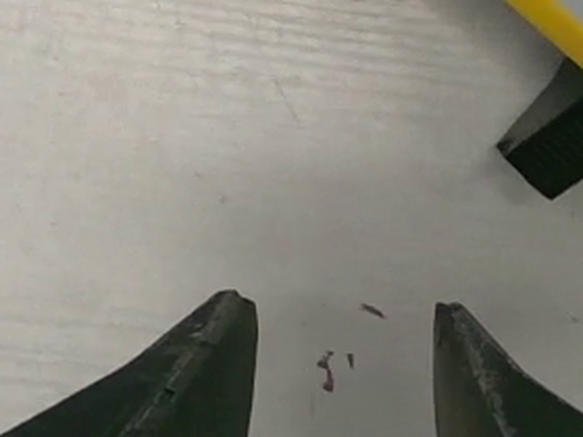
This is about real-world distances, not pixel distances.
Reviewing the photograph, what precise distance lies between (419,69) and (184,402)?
10.9 centimetres

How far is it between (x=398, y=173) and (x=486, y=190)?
0.063 ft

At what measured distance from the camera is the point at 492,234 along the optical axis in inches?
7.51

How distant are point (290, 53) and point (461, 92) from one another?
1.44 inches

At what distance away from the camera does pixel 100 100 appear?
191mm

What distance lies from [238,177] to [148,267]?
0.027 meters

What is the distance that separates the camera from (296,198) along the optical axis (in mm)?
192

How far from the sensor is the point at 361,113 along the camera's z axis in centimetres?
18.9

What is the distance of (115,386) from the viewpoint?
10.4cm

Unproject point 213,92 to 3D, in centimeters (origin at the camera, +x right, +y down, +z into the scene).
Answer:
(-1.6, -2.6, 19.0)

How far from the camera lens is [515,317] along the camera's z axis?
19.2 cm

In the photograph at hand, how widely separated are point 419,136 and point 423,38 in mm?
20

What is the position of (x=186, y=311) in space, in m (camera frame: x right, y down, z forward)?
(-0.022, 0.020, 0.195)

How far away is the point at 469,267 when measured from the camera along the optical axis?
7.55 inches

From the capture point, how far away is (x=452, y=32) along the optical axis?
18.6 centimetres

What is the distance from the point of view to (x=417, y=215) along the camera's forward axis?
0.191 metres

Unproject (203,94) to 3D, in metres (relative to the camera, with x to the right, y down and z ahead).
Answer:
(-0.018, -0.026, 0.190)

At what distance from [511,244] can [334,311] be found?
4.1cm
